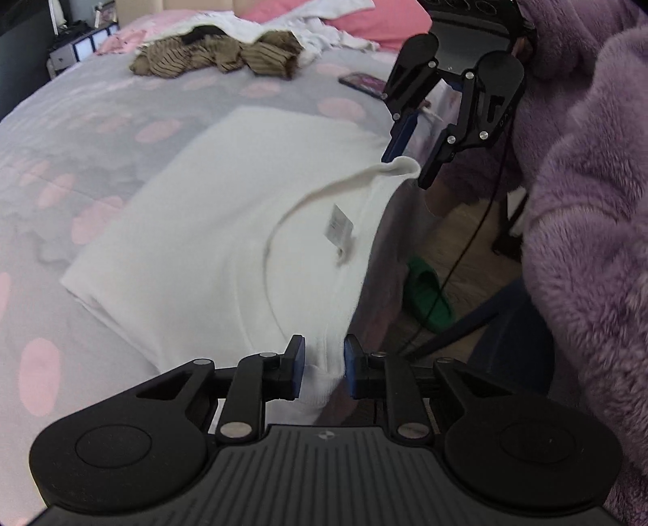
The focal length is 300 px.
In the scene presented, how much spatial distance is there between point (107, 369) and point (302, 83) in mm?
490

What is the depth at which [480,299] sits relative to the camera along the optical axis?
755mm

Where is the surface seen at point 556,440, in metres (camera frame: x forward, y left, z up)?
(0.044, -0.050, -0.037)

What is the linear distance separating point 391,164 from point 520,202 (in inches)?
28.49

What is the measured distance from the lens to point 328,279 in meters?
0.18

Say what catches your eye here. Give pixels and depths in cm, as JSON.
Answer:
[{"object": "brown clothes", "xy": [218, 57], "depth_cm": 49.0}, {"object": "white shirt", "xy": [227, 227], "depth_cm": 23.5}, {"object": "bed", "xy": [80, 170], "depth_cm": 31.4}]

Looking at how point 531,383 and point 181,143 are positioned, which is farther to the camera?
point 181,143

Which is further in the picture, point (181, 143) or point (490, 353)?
point (181, 143)

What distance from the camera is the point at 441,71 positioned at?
0.664 feet

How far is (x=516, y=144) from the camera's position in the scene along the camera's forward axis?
272mm

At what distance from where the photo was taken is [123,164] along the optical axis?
12.38 inches

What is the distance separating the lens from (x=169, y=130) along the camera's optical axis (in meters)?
0.36

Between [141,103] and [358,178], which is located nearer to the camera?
[358,178]

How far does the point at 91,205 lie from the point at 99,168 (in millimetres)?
85

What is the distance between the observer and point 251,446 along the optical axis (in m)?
0.05

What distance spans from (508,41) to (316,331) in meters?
0.27

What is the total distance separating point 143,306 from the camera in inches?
7.69

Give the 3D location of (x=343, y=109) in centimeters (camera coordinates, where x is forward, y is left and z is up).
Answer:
(39.1, -2.5, 23.2)
